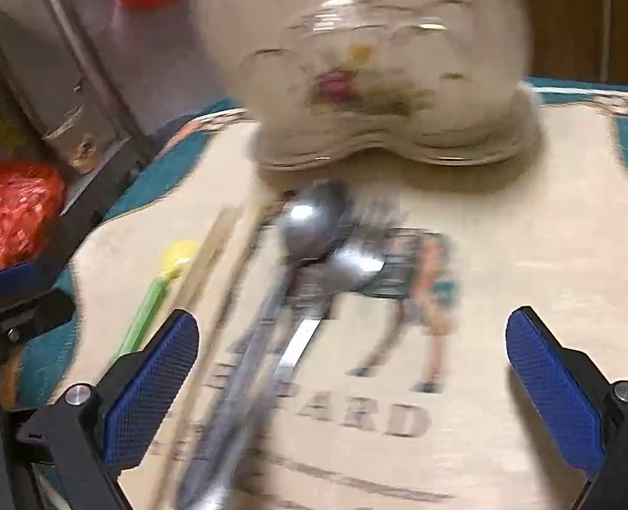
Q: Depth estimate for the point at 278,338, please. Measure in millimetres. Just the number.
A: 168
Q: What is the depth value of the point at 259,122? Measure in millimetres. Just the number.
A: 208
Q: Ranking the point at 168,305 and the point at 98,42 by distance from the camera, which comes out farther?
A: point at 98,42
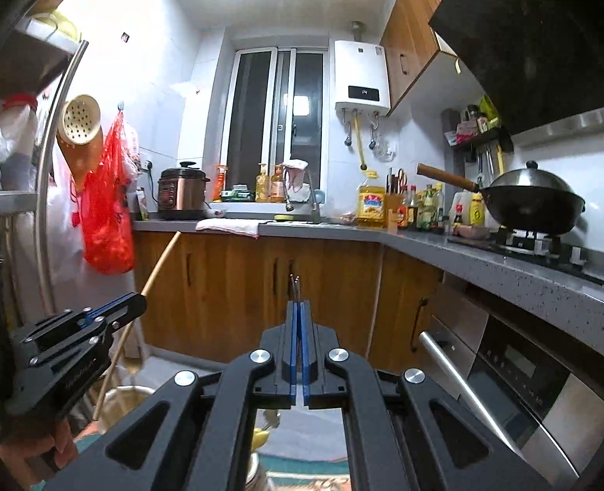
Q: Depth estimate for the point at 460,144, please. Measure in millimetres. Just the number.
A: 936
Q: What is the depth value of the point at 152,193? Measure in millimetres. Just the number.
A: 1148
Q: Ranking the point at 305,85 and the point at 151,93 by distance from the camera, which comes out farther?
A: point at 305,85
